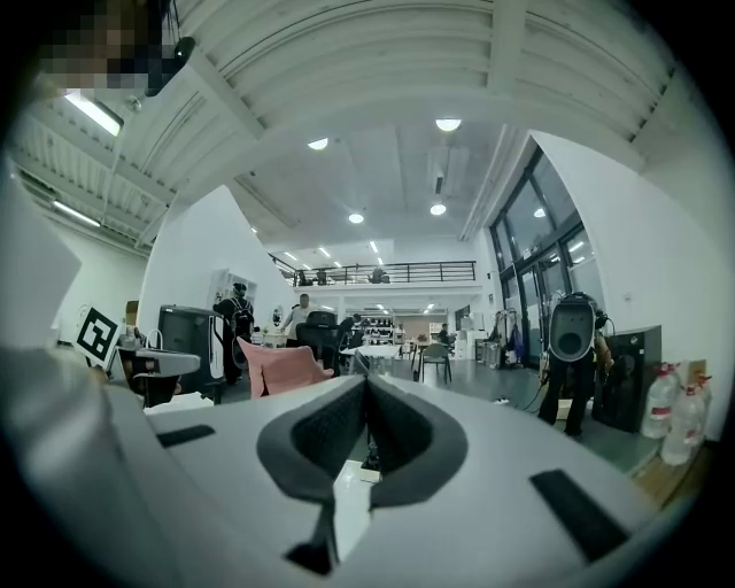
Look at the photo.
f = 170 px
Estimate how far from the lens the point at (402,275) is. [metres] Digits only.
6.6
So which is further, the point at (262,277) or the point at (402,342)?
point at (402,342)
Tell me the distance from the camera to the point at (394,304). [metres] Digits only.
7.0
